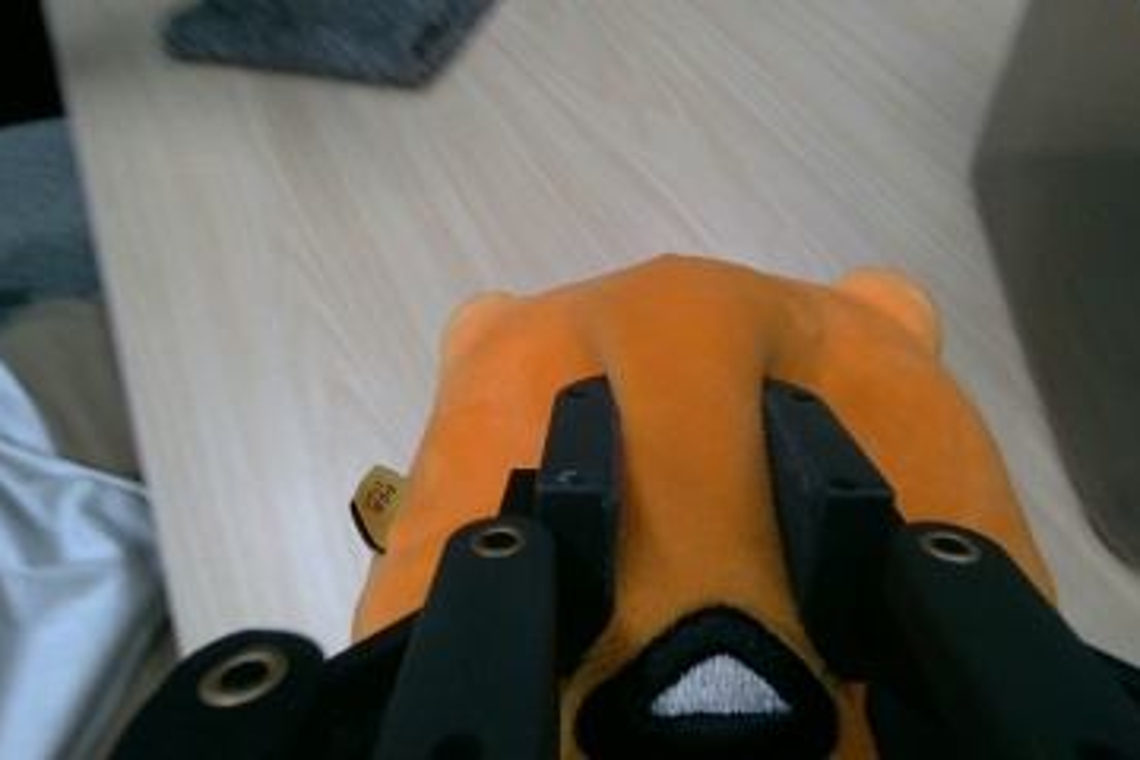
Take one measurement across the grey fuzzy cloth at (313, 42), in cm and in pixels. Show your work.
True size ≈ 15.5 cm
Endpoints: (166, 42), (460, 42)
Size in the image = 460 - 166 = 294 px
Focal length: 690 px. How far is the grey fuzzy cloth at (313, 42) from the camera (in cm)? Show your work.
Depth = focal length · true size / size in the image = 690 · 15.5 / 294 = 36.4 cm
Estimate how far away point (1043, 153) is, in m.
0.234
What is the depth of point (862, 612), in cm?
7.3
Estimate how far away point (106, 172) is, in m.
0.324
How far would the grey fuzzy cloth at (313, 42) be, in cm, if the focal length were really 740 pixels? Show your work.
Depth = focal length · true size / size in the image = 740 · 15.5 / 294 = 39.0 cm
